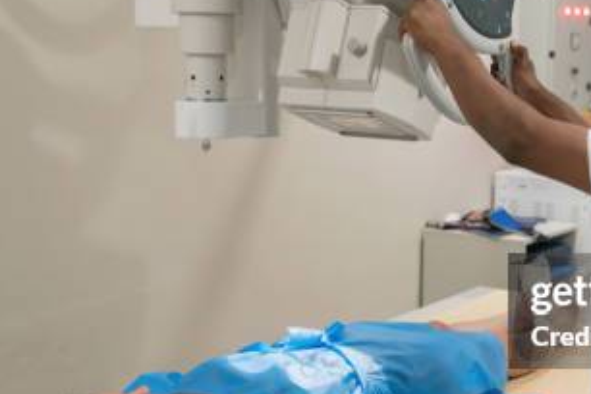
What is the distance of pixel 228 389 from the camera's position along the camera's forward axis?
6.19 ft

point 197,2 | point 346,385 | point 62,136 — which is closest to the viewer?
point 197,2

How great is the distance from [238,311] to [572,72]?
2.06 metres

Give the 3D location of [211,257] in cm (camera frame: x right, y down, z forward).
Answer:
(-24, 18, 300)

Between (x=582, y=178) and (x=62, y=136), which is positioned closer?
(x=582, y=178)

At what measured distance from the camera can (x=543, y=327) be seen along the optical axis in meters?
2.63

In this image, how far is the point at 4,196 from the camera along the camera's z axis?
2420mm

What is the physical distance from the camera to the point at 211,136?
65.1 inches

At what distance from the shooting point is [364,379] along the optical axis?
6.79 ft

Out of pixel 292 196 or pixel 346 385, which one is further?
pixel 292 196

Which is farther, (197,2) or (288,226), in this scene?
(288,226)

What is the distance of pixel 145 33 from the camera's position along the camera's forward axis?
2724mm

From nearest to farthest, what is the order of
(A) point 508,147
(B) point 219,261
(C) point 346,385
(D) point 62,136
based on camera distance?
(A) point 508,147
(C) point 346,385
(D) point 62,136
(B) point 219,261

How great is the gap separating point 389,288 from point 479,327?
138 cm

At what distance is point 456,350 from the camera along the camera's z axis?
2177 mm

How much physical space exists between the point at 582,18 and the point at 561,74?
0.97 ft

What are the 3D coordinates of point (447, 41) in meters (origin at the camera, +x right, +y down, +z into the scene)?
(0.21, -0.21, 1.38)

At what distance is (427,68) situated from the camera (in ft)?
4.86

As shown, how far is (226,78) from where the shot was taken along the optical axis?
1685 millimetres

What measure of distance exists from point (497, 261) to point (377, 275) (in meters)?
0.47

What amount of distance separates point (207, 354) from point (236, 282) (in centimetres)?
23

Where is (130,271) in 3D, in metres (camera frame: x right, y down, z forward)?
(-0.43, 0.20, 2.75)

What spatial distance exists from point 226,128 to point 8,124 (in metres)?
0.93
